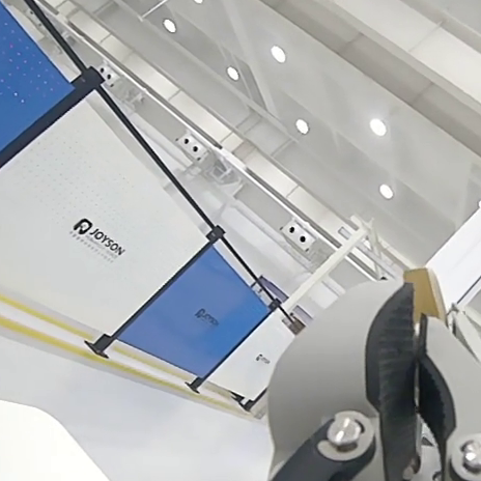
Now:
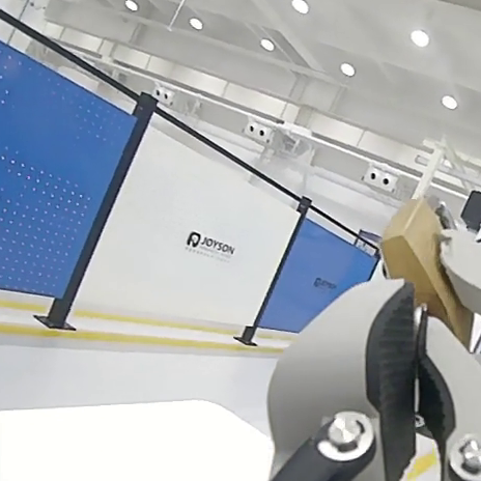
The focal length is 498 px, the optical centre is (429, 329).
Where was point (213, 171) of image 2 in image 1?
[131, 167]
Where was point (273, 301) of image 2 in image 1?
[143, 317]
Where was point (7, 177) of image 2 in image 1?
out of view
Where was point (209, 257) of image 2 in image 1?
[93, 250]
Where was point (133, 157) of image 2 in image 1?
[53, 122]
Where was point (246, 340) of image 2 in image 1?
[98, 349]
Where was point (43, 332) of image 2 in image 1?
out of view
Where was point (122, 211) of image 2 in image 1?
[14, 171]
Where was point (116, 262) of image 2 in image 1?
out of view
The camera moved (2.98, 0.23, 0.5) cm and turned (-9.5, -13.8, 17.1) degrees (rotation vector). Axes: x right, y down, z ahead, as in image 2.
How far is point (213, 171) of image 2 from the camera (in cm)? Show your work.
Same point in image 1: (131, 167)
Lens distortion: too large to triangulate
Depth by eye ≈ 268.1 cm
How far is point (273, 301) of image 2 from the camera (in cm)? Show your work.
Same point in image 1: (143, 317)
Lens distortion: too large to triangulate
Depth by eye ≈ 368.0 cm
